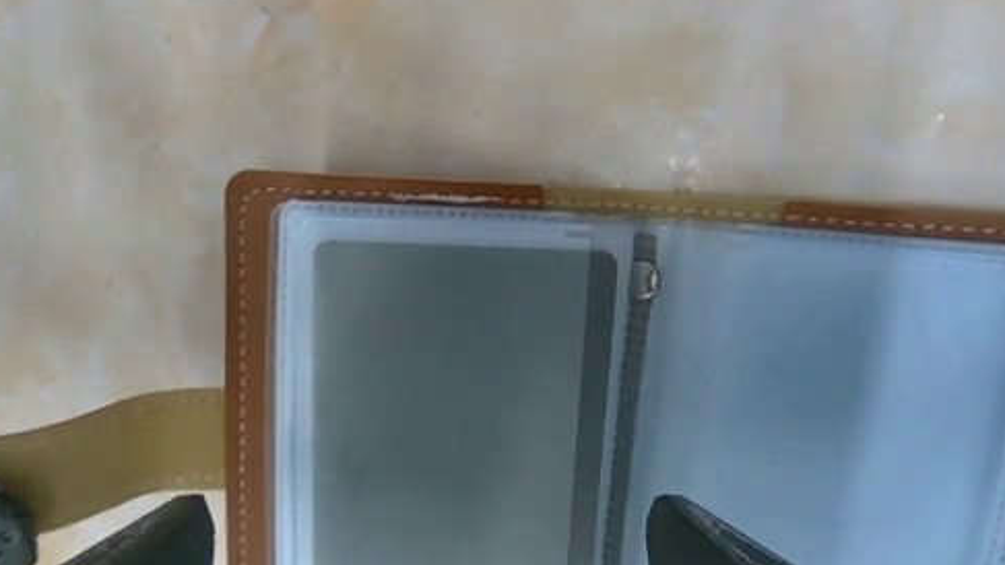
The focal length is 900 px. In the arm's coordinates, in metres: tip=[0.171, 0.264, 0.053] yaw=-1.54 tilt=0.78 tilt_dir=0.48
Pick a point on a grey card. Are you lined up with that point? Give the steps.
Grey card: pixel (463, 458)
Spot straight below the gripper: (469, 485)
Error right in the image: about -0.002 m
Error up in the image: about 0.005 m
Image right, in the arm's axes = (cos(yaw), sin(yaw)) = (cos(-1.54), sin(-1.54)) = (0.031, -1.000)
Image up, in the arm's axes = (-sin(yaw), cos(yaw)) = (1.000, 0.031)
Move = error right * image right + error up * image up = -0.002 * (0.031, -1.000) + 0.005 * (1.000, 0.031) = (0.005, 0.002) m
Target = tip + move = (0.171, 0.264) + (0.005, 0.002) = (0.176, 0.266) m
Distance to move = sqrt(0.005^2 + 0.002^2) = 0.005 m
Lined up (within 0.02 m)? 0.005 < 0.02, so yes
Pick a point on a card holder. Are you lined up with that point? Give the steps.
Card holder: pixel (814, 431)
Spot straight below the gripper: (469, 485)
Error right in the image: about 0.058 m
Error up in the image: about 0.013 m
Image right, in the arm's axes = (cos(yaw), sin(yaw)) = (cos(-1.54), sin(-1.54)) = (0.031, -1.000)
Image up, in the arm's axes = (-sin(yaw), cos(yaw)) = (1.000, 0.031)
Move = error right * image right + error up * image up = 0.058 * (0.031, -1.000) + 0.013 * (1.000, 0.031) = (0.015, -0.058) m
Target = tip + move = (0.171, 0.264) + (0.015, -0.058) = (0.186, 0.206) m
Distance to move = sqrt(0.015^2 + (-0.058)^2) = 0.060 m
Lined up (within 0.02 m)? 0.060 >= 0.02, so no
